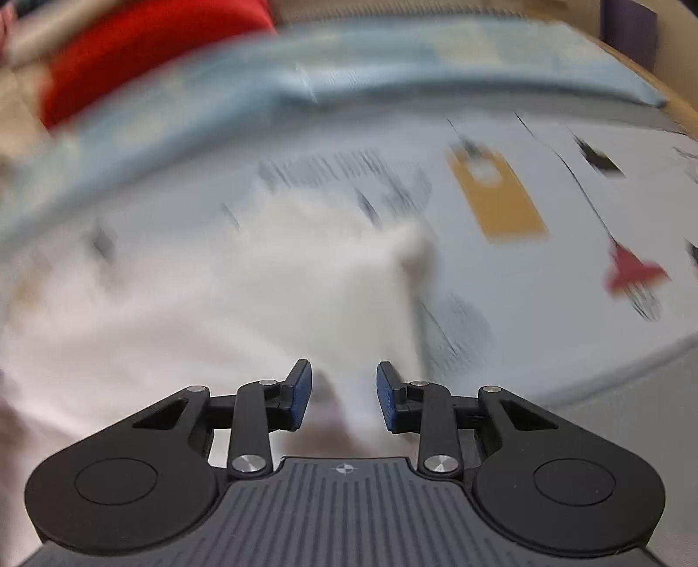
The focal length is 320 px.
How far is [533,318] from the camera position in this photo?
0.199 metres

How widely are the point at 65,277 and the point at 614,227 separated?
2.025 feet

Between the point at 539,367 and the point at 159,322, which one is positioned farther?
the point at 159,322

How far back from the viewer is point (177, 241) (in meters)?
0.291

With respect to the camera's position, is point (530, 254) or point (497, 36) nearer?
point (530, 254)

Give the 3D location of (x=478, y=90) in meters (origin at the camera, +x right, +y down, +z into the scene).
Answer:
(0.192, -0.294, 0.381)

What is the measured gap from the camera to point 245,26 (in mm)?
449

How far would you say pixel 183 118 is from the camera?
1.370 ft

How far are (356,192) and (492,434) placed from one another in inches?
9.93

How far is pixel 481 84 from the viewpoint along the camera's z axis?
1.288ft

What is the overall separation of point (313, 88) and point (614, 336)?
456mm

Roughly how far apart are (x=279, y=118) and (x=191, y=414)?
16.54 inches

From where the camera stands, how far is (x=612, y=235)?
0.734 ft

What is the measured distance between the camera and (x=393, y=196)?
10.92 inches

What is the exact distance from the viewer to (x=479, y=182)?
0.274 meters

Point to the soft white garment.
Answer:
(244, 305)

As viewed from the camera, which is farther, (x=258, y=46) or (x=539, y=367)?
(x=258, y=46)

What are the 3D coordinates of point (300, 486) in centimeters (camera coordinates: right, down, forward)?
(-0.8, 3.5, 5.2)
